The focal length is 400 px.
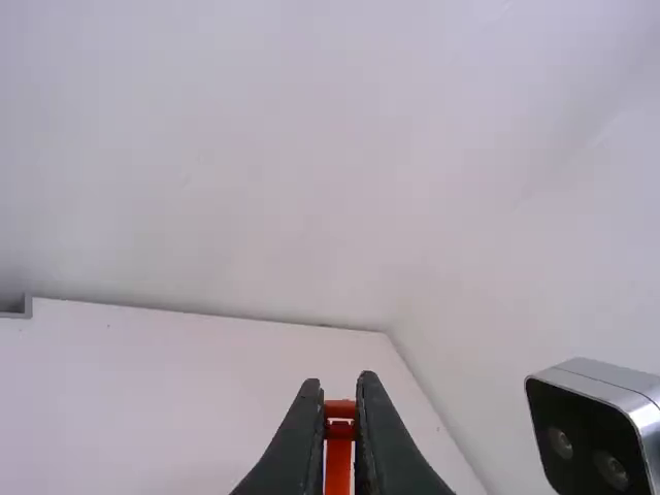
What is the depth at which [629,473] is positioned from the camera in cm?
11.2

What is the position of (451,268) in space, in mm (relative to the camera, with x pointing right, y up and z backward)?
(267, -41, -959)

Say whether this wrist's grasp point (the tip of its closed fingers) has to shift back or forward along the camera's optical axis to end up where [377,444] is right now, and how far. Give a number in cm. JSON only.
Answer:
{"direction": "back", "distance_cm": 3.3}

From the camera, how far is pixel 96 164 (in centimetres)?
40.0

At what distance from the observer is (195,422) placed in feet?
1.563

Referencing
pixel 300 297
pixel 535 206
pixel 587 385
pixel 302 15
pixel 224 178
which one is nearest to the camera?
pixel 587 385

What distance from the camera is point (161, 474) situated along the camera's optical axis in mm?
406

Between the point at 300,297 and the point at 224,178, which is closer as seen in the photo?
the point at 224,178

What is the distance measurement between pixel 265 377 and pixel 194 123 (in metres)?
0.383

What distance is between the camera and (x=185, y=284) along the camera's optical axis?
22.72 inches

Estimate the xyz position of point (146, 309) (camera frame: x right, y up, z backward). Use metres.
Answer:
(-0.263, -0.080, -0.550)

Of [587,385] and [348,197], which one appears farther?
[348,197]

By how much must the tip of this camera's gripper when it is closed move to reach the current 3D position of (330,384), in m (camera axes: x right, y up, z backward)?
(-0.016, -0.203, -0.625)

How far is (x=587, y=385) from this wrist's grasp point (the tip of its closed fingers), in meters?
0.079

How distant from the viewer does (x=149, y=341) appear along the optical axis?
20.24 inches

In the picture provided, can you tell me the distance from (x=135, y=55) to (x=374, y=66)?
0.261 m

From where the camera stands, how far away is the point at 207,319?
621 millimetres

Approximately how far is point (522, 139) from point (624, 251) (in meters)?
0.292

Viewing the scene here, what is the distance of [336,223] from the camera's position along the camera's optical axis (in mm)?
651

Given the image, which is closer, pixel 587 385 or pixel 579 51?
pixel 587 385

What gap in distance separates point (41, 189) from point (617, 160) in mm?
952

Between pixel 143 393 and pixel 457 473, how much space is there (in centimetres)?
63.3

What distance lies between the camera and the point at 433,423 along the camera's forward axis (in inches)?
34.33

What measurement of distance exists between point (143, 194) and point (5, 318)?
187 mm

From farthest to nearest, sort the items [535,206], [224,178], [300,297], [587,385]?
1. [535,206]
2. [300,297]
3. [224,178]
4. [587,385]

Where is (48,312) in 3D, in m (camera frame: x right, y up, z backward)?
(-0.326, -0.069, -0.448)

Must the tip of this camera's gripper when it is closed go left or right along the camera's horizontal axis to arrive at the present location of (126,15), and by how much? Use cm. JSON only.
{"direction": "left", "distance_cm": 17.6}
